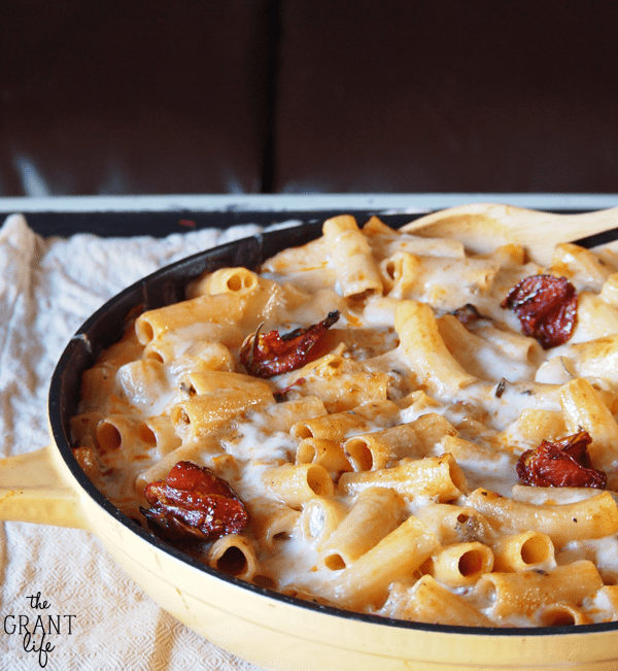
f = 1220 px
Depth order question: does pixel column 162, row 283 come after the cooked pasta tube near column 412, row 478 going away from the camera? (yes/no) yes
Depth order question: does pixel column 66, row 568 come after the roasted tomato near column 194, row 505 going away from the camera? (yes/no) yes
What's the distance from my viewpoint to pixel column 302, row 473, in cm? 43.7 cm
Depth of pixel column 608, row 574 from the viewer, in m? 0.416 m
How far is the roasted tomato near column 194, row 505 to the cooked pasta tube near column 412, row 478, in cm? 7.8 cm
